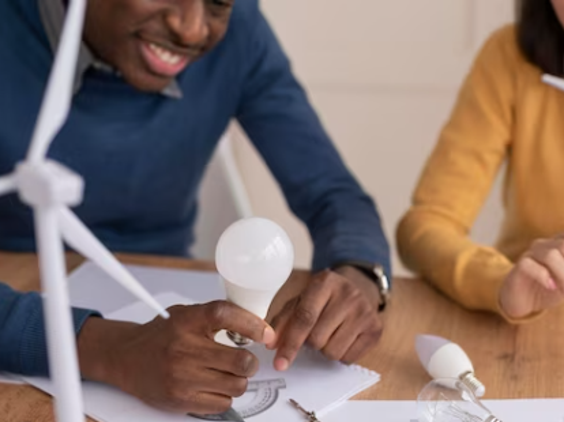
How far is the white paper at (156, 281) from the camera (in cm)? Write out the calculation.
Edge pixels: (68, 284), (224, 295)
True size: about 22.2 cm
Size in the image = sqrt((224 - 68)^2 + (295 - 284)^2) = 156 px
Focal length: about 890 px
Depth = focal length * true size / size in the image = 890 * 22.2 / 156 = 126.7 cm
